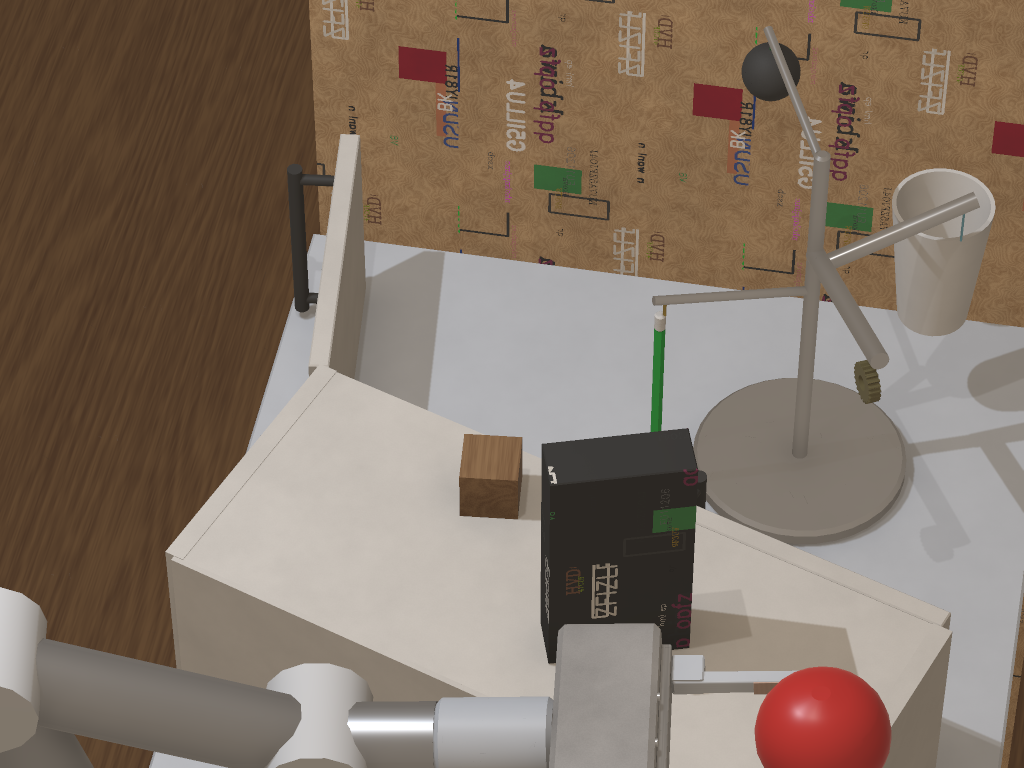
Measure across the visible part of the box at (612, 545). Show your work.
True span ≈ 9.5 cm
Endpoints: (541, 545), (694, 546)
Span in pixels = sqrt((694 - 541)^2 + (546 - 545)^2) = 153 px
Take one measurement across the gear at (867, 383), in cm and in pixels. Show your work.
True span ≈ 2.7 cm
Endpoints: (862, 361), (872, 402)
Span in pixels = sqrt((872 - 862)^2 + (402 - 361)^2) = 42 px
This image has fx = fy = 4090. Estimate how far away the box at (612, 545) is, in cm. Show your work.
Depth = focal length * true span / span in pixels = 4090 * 9.5 / 153 = 254.0 cm
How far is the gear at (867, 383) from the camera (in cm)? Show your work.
Depth = focal length * true span / span in pixels = 4090 * 2.7 / 42 = 262.9 cm
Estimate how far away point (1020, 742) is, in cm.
380.0
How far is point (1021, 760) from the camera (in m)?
3.79
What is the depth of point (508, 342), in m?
2.98
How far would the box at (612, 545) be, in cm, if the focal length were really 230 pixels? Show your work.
Depth = focal length * true span / span in pixels = 230 * 9.5 / 153 = 14.3 cm
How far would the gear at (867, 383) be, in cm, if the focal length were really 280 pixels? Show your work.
Depth = focal length * true span / span in pixels = 280 * 2.7 / 42 = 18.0 cm
